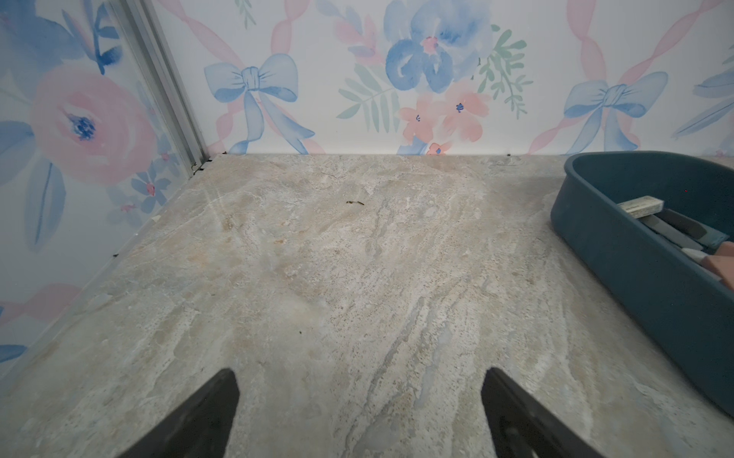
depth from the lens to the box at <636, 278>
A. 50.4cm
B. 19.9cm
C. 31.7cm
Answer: B. 19.9cm
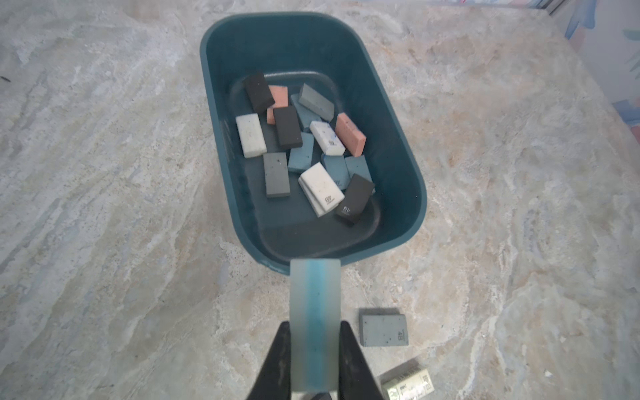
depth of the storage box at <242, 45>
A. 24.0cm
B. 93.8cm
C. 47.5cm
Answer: A. 24.0cm
